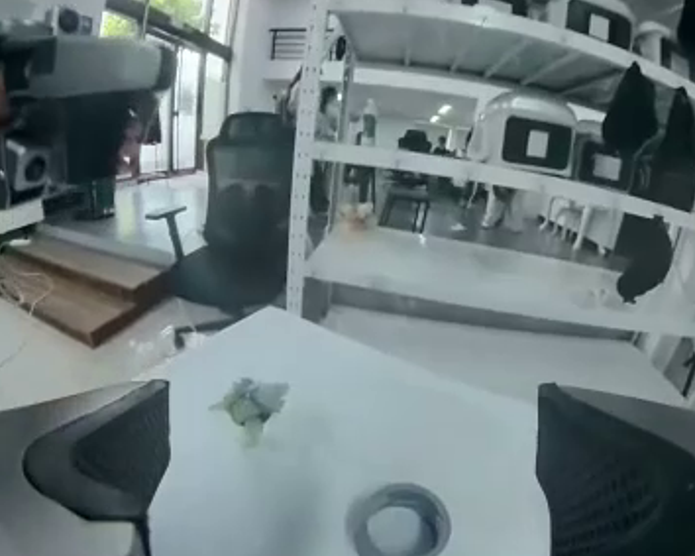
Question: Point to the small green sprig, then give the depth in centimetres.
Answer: <250, 405>, 35.0 centimeters

